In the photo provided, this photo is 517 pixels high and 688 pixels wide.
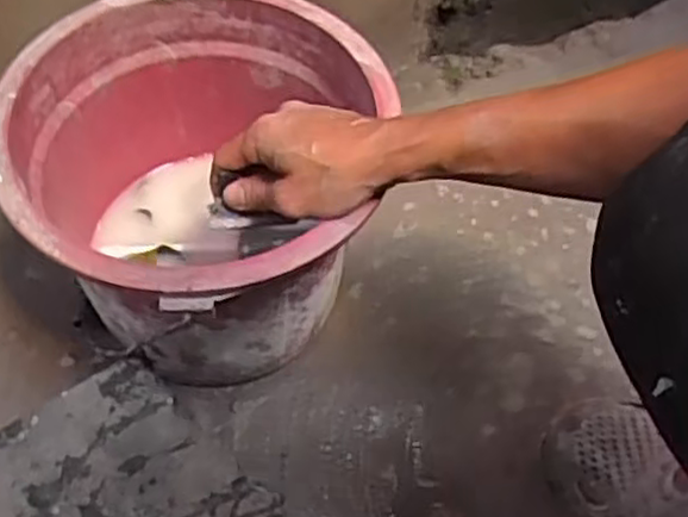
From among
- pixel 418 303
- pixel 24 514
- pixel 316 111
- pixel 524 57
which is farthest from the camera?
pixel 524 57

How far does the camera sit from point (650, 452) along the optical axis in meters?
0.637

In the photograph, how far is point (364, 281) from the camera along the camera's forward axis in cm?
76.9

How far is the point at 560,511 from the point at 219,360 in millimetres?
297

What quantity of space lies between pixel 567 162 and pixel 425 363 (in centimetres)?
28.7

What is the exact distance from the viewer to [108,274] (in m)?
0.505

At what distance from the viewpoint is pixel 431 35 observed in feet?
4.282

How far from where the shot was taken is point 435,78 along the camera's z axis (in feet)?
3.096

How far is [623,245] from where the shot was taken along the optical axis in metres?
0.352

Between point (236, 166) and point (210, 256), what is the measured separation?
200 mm

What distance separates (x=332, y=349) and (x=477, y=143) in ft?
0.926

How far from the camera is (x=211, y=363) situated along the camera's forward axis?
0.657m

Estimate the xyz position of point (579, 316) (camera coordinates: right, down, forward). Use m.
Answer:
(0.209, 0.051, 0.749)

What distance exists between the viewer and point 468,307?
2.471 feet

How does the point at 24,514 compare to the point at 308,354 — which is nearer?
the point at 24,514

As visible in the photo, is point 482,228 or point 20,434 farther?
point 482,228

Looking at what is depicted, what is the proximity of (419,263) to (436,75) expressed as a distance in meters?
0.260

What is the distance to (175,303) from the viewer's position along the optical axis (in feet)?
1.656

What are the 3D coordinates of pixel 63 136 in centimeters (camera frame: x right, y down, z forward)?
(-22.6, -9.8, 66.6)

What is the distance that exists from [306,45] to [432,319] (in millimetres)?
260

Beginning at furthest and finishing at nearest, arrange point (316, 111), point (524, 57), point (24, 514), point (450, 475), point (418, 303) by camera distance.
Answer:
point (524, 57)
point (418, 303)
point (450, 475)
point (316, 111)
point (24, 514)

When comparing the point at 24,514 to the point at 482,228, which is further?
the point at 482,228

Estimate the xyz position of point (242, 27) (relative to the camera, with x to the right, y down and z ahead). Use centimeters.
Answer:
(-8.4, -19.1, 68.9)
